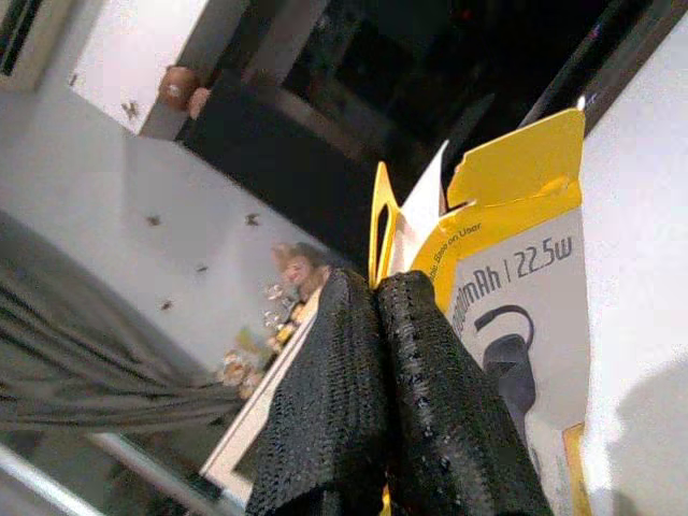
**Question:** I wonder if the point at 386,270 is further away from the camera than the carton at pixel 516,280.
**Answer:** no

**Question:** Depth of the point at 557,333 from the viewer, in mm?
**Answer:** 176 mm

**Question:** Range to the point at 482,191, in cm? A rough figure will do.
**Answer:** 13 cm

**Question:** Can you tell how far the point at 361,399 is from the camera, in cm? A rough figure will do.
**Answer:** 6 cm

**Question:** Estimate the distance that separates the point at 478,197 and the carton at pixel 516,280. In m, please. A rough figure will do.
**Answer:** 0.04 m

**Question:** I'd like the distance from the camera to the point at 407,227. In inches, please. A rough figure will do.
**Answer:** 5 in

